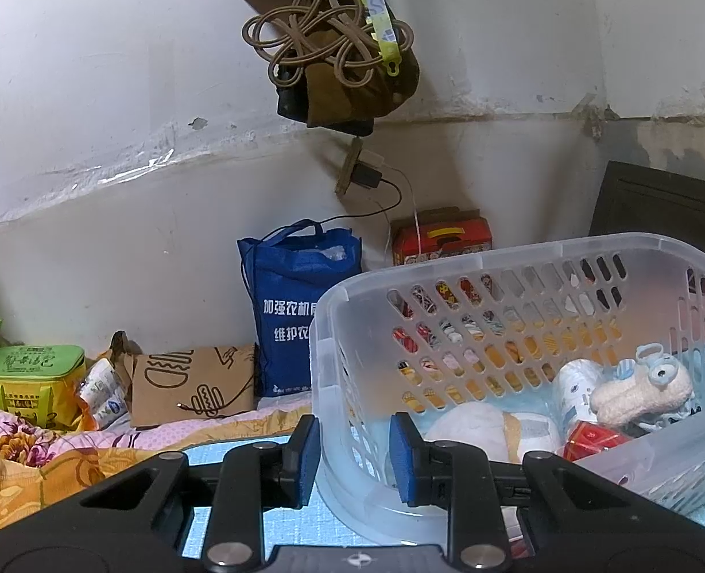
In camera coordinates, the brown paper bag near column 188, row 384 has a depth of 89.0 cm.
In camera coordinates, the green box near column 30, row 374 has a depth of 73.2 cm.
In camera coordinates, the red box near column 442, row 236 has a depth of 103.1 cm.
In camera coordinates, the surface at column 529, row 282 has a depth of 27.5 cm.
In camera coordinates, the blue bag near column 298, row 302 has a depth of 86.5 cm.
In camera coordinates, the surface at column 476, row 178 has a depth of 104.8 cm.
